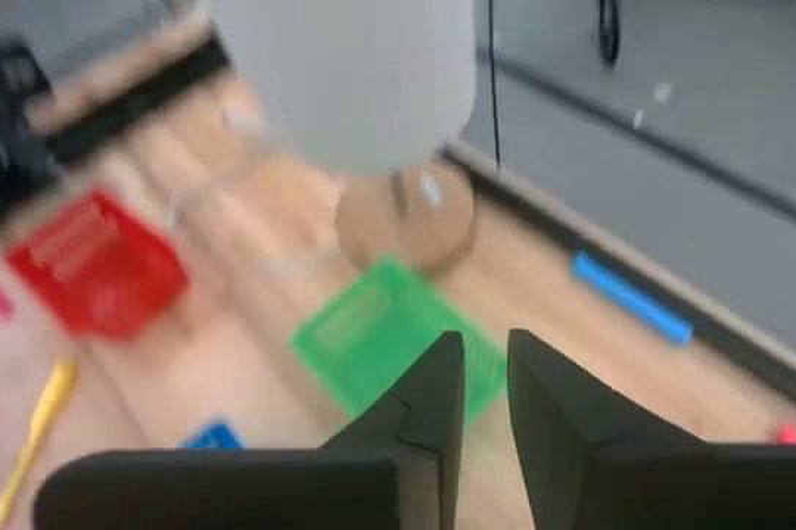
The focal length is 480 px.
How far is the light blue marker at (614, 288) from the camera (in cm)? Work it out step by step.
True size ≈ 12.0 cm
Endpoints: (574, 261), (690, 339)
Size in the image = √((690 - 574)² + (339 - 261)²) = 140 px
Depth = focal length × true size / size in the image = 480 × 12.0 / 140 = 41.1 cm
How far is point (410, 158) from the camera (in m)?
0.324
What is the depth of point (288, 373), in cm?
43.8
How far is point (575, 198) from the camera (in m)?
1.623
